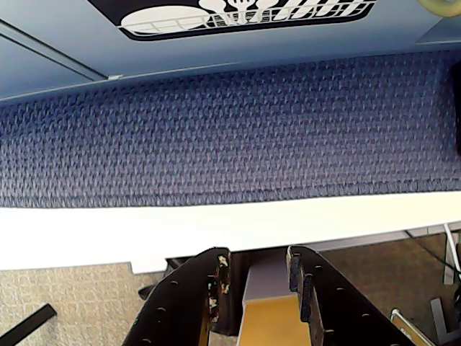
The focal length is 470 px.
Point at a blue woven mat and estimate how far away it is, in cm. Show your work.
Position in the image: (231, 129)
Endpoints: (227, 72), (234, 202)
Apparent size = √((234 − 227)² + (202 − 72)²) = 130 px
Physical size ≈ 7.1 cm
Depth = focal length × physical size / apparent size = 470 × 7.1 / 130 = 25.7 cm
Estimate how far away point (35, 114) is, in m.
0.257
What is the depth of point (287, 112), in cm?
25.5
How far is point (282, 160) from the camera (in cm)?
25.8
